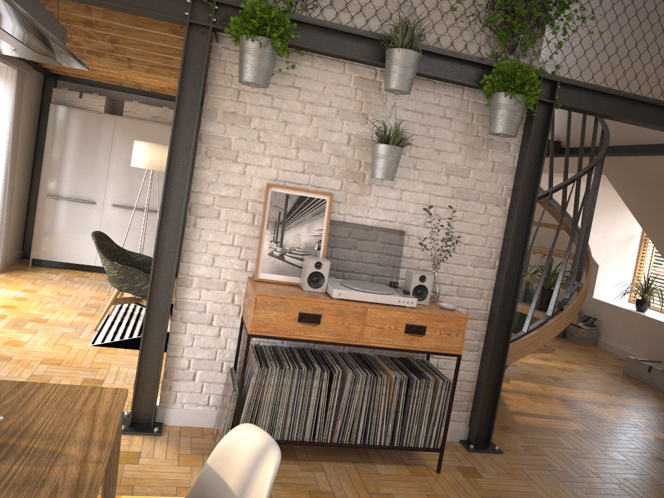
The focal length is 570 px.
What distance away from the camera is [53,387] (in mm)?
1955

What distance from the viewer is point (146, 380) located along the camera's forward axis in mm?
3385

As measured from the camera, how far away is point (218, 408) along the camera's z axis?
139 inches

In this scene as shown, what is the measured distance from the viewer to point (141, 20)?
3.68m

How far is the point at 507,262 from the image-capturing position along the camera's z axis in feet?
12.4

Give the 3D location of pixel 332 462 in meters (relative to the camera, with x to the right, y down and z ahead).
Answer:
(0.00, 1.38, 3.34)

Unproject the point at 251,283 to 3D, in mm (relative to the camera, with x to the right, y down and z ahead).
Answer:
(-458, 336, 3262)

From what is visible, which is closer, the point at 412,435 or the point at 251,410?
the point at 251,410

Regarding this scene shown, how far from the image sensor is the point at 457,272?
3815mm

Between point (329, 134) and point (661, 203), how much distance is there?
4.12 metres

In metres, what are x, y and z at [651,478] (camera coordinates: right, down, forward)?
(2.14, 1.70, 3.86)

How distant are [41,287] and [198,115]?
3964 millimetres

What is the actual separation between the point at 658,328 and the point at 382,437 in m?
5.18

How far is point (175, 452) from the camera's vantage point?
10.4 feet

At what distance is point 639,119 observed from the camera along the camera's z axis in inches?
156

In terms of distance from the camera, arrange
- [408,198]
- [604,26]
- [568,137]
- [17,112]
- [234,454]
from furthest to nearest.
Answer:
[17,112] > [568,137] > [604,26] > [408,198] > [234,454]

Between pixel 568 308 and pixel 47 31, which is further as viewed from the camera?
pixel 568 308

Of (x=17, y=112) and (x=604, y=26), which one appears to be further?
(x=17, y=112)

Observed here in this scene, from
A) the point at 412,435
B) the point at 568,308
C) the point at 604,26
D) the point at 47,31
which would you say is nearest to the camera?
the point at 47,31

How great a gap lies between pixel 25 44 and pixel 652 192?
5.95m

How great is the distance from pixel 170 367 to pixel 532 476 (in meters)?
2.33

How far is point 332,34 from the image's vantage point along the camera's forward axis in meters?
3.42

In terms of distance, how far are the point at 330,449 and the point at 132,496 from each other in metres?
1.25
